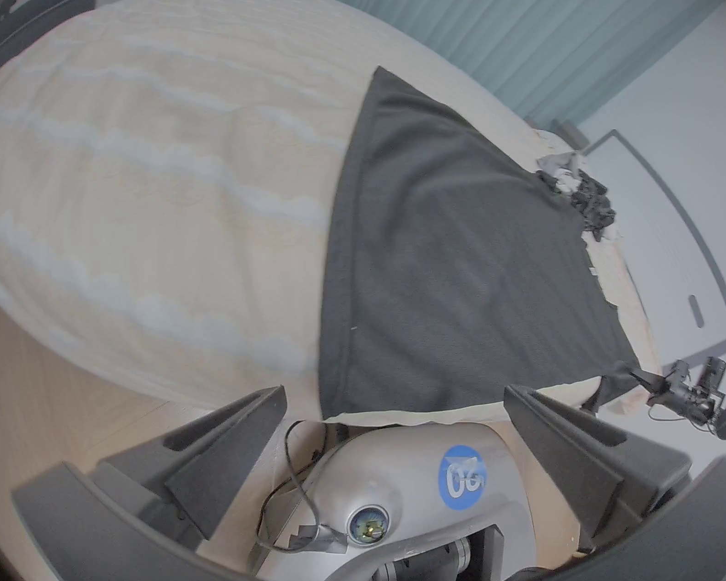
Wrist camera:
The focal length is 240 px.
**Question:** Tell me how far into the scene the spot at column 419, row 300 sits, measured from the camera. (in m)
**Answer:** 0.144 metres

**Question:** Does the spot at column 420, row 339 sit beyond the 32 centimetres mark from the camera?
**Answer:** No

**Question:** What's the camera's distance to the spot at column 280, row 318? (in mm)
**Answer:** 110 millimetres

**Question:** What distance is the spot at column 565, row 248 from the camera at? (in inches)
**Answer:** 12.9 inches

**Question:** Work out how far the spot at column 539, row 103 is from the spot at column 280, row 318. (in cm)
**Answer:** 214.6 centimetres

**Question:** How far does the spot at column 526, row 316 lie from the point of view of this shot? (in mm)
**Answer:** 196 millimetres

